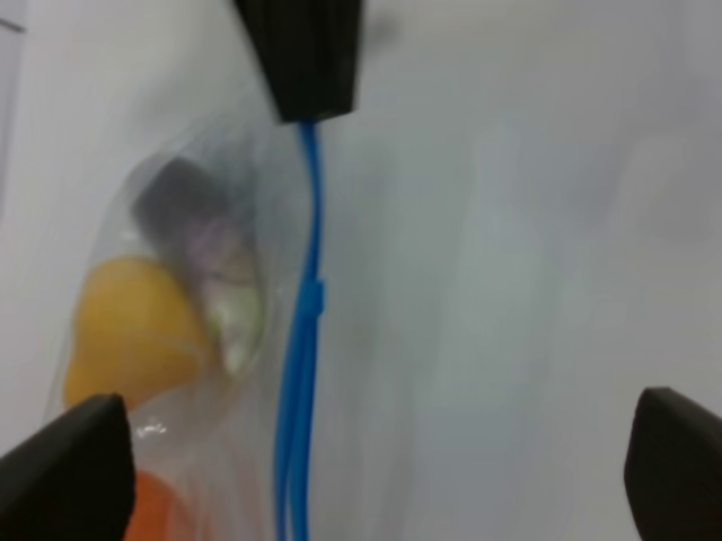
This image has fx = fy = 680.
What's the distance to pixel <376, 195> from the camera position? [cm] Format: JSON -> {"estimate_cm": 30.6}
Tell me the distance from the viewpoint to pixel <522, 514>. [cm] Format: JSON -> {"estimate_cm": 25.5}
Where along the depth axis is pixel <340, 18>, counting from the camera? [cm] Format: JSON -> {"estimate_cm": 16.9}
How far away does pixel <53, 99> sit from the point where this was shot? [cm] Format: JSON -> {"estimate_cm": 47.6}
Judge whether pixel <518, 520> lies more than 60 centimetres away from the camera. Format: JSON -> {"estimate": false}
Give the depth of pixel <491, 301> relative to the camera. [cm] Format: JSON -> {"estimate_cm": 27.2}
